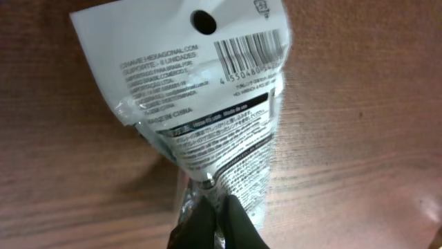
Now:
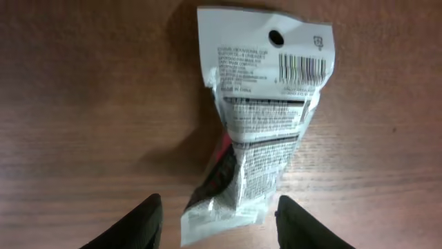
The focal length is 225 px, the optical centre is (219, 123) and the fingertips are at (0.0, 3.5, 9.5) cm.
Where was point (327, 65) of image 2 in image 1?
[282, 35]
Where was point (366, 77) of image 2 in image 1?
[330, 51]
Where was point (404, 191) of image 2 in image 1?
[368, 181]
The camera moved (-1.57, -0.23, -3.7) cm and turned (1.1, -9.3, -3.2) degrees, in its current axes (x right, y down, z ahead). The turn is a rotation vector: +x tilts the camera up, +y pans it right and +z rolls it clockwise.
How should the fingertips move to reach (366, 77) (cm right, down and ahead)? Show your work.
In image 1: (330, 51)
Lens distortion: small
With the camera's turn undone = (330, 51) rotated by (-1.1, 9.3, 3.2) degrees = (383, 57)
Parallax in y = 57 - 77 = -20 px
Pixels from centre = 57 - 123 = -66 px
Depth = (focal length · move down - pixels from centre · move ahead) / parallax = (225 · (-0.23) - (-66) · (-3.7)) / (-20) = (-51.75 - 244.2) / (-20) = -295.95 / (-20) = 14.8 cm
Right of the camera ≈ 9.8 cm
Down from the camera ≈ -3.1 cm
From the fingertips = (right, down, depth) - fingertips = (9.8, -3.1, 14.8) - (0.0, 3.5, 9.5) = (9.8, -6.6, 5.3) cm
Between the fingers? no
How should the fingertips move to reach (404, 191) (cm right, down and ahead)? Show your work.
In image 1: (368, 181)
Lens distortion: small
With the camera's turn undone = (368, 181) rotated by (-1.1, 9.3, 3.2) degrees = (424, 204)
Parallax in x = 424 - 404 = 20 px
Pixels from centre = 424 - 219 = 205 px
Depth = (focal length · move right - pixels from centre · move ahead) / parallax = (225 · (-1.57) - 205 · (-3.7)) / 20 = (-353.25 - (-758.5)) / 20 = 405.25 / 20 = 20.3 cm
Right of the camera ≈ 17.0 cm
Down from the camera ≈ 6.2 cm
From the fingertips = (right, down, depth) - fingertips = (17.0, 6.2, 20.3) - (0.0, 3.5, 9.5) = (17.0, 2.7, 10.8) cm
Between the fingers? no
